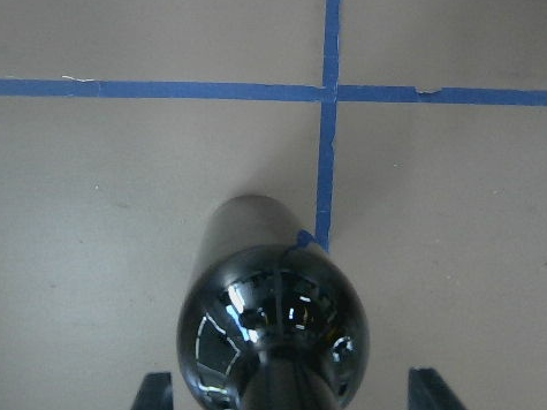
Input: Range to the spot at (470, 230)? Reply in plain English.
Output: Estimated at 35.8 cm.
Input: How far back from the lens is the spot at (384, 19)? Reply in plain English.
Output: 33.1 cm or so.
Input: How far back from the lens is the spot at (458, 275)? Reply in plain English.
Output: It's about 36.4 cm away.
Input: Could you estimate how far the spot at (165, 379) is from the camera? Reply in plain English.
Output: Around 14.6 cm.
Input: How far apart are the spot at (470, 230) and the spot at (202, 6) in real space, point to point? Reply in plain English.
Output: That's roughly 22.5 cm.
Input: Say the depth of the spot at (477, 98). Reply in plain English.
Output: I'd estimate 34.4 cm.
